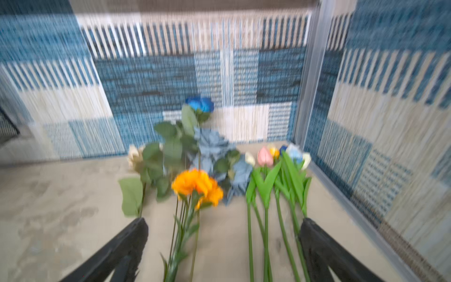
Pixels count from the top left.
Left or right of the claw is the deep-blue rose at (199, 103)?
Left
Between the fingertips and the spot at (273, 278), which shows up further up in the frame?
The fingertips
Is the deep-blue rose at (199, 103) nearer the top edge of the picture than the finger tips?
Yes
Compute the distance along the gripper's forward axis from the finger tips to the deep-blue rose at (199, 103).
320 millimetres
